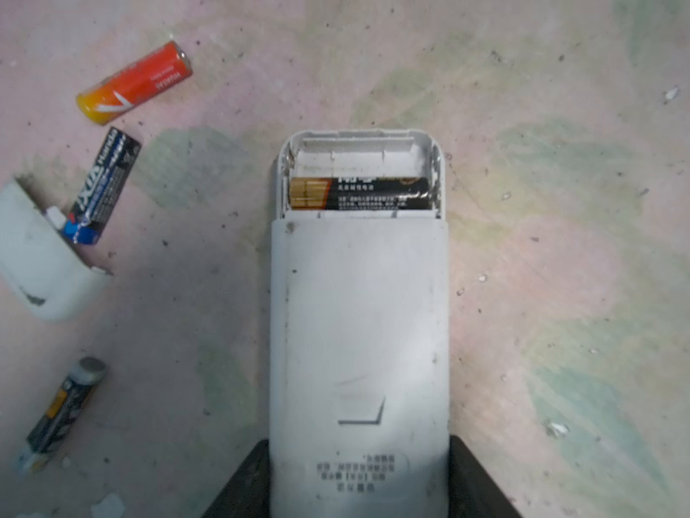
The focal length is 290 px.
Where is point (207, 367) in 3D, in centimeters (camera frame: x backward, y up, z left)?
(-10.8, -3.8, 5.1)

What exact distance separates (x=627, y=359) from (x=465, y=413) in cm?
5.4

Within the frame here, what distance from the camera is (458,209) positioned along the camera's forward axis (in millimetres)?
102

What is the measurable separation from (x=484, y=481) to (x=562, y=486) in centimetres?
4.3

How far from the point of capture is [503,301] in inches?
3.77

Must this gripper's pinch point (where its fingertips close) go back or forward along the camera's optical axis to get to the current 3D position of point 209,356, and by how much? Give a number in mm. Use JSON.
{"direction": "forward", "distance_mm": 19}

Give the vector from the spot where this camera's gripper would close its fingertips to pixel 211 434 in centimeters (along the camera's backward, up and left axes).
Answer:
(-1.5, -0.2, 5.2)

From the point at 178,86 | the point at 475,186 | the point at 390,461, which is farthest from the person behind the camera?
the point at 178,86

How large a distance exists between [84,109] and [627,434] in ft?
0.72

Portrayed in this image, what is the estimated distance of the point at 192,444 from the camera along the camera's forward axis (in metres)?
0.10

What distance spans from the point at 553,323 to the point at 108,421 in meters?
0.17

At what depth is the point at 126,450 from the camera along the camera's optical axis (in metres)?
0.11

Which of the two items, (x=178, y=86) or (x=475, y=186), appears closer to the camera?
(x=475, y=186)

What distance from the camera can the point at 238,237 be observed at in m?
0.11

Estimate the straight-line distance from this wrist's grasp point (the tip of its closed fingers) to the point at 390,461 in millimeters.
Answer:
17

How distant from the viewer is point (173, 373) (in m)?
0.11

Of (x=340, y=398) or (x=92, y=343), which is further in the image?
(x=92, y=343)

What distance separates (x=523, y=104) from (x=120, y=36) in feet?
0.53

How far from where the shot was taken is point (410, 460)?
77mm

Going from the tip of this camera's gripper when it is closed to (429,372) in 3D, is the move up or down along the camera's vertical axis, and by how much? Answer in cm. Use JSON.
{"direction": "up", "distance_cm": 2.8}

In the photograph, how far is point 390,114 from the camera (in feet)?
0.36

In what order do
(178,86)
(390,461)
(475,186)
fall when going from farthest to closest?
(178,86) → (475,186) → (390,461)

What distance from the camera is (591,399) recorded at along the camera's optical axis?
0.288ft

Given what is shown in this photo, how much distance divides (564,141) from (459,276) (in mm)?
56

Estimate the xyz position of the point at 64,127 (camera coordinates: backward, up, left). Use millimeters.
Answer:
(-131, 51, 117)

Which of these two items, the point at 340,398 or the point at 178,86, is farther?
the point at 178,86

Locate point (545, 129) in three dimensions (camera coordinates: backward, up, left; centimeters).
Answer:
(-10.2, 4.2, -7.0)
